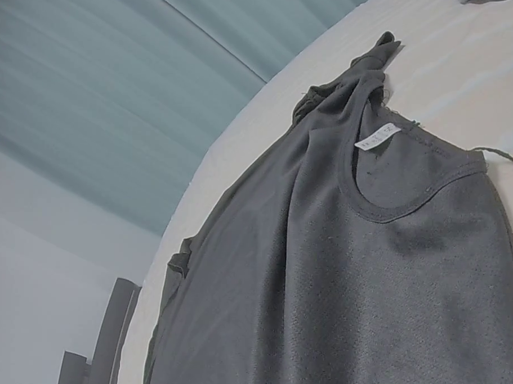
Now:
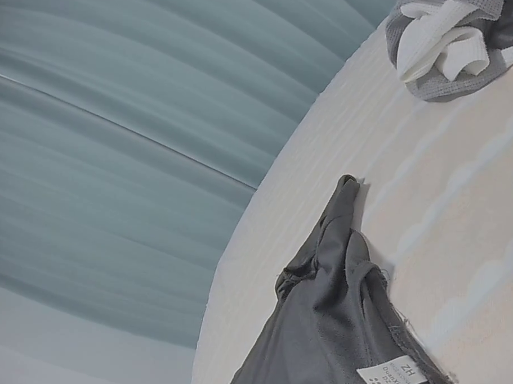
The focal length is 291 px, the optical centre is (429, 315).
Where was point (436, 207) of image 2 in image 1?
[450, 53]
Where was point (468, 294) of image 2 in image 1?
[459, 89]
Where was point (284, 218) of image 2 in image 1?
[303, 87]
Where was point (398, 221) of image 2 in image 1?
[416, 63]
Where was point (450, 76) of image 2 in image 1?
out of view
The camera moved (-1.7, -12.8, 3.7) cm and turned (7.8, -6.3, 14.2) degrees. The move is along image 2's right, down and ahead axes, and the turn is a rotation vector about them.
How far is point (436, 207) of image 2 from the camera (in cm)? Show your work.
Same point in image 1: (450, 53)
Lens distortion: too large to triangulate
Depth ≈ 19.5 cm
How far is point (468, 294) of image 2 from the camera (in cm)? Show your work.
Same point in image 1: (459, 89)
Lens distortion: too large to triangulate
Depth ≈ 15.6 cm
